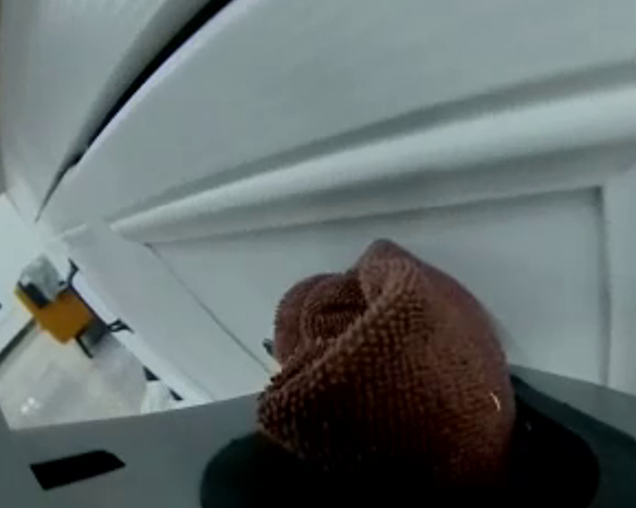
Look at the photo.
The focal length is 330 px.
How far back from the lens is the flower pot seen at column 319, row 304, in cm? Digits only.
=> Not found
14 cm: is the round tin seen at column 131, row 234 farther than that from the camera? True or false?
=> Round tin not found
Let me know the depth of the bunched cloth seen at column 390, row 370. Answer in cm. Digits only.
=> 6.6
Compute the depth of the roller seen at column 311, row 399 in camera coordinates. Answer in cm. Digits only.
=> Not in frame
